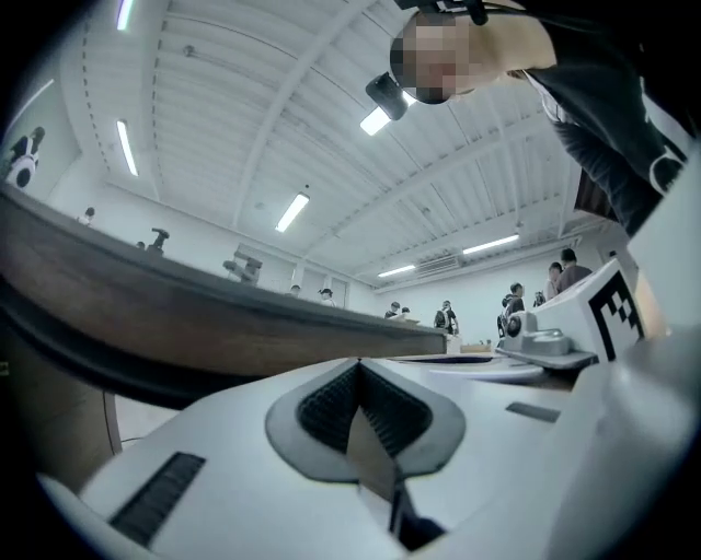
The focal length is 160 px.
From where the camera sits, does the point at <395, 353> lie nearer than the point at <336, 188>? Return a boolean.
true
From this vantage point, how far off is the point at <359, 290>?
17.7 feet
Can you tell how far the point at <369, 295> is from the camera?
18.2 feet
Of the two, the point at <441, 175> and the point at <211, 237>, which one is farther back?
the point at <211, 237>
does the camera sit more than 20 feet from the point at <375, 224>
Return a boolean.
false
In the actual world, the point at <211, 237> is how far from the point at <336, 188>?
9.8 feet
